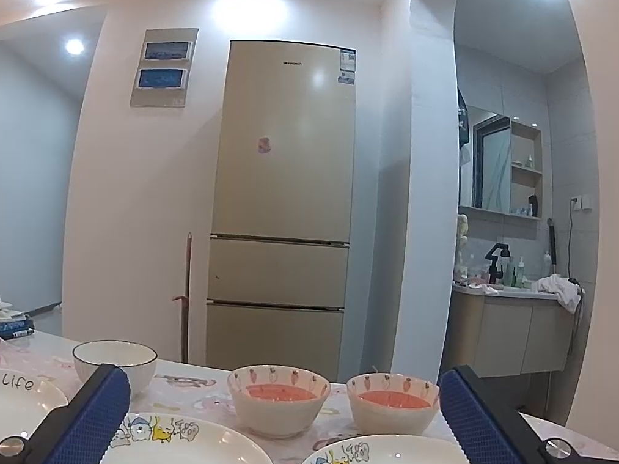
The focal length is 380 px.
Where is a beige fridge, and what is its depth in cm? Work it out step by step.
Position in the image: (280, 230)
Opposite edges: (214, 203), (349, 213)
Span in pixels = √((349 - 214)² + (213 - 203)²) = 135 px
Actual span ≈ 50.8 cm
Distance from the camera = focal length · actual span / span in pixels = 380 · 50.8 / 135 = 143.0 cm
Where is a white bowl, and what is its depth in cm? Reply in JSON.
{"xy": [120, 349], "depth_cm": 49.2}
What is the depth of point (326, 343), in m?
1.405
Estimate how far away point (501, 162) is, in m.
1.946
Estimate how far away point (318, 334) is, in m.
1.401
